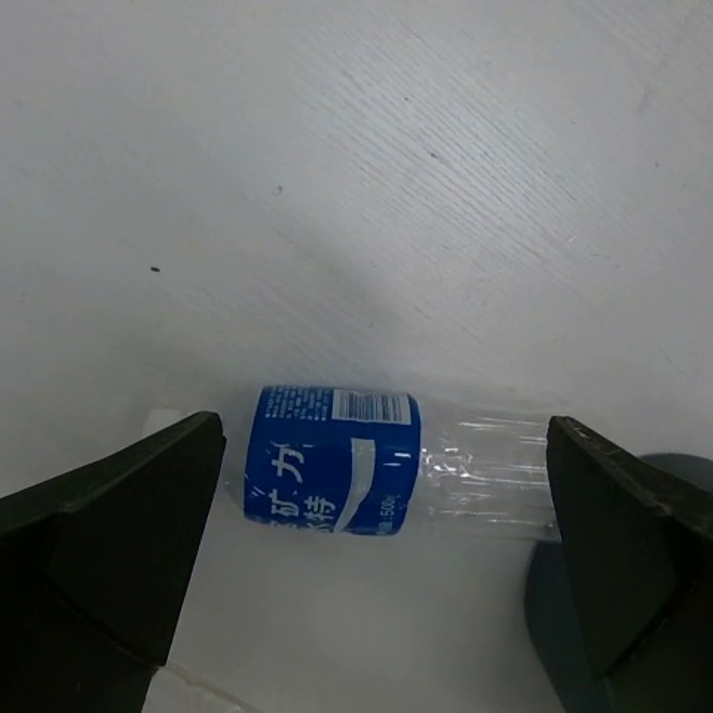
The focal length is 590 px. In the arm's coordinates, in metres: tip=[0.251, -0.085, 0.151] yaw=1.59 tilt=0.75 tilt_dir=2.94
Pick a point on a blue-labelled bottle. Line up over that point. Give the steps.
Blue-labelled bottle: at (336, 479)
Going straight down, the gripper lands at: (335, 351)
Offset right in the image ≈ -0.006 m
Offset up in the image ≈ -0.043 m
Image right, in the arm's axes = (cos(yaw), sin(yaw)) = (cos(1.59), sin(1.59)) = (-0.019, 1.000)
Image up, in the arm's axes = (-sin(yaw), cos(yaw)) = (-1.000, -0.019)
Move = offset right * image right + offset up * image up = -0.006 * (-0.019, 1.000) + (-0.043) * (-1.000, -0.019) = (0.043, -0.005) m
Goal = tip + move = (0.251, -0.085) + (0.043, -0.005) = (0.294, -0.090) m
Distance to move = sqrt(0.043^2 + (-0.005)^2) = 0.043 m
Lined up before moving (within 0.02 m)? 0.043 >= 0.02, so no
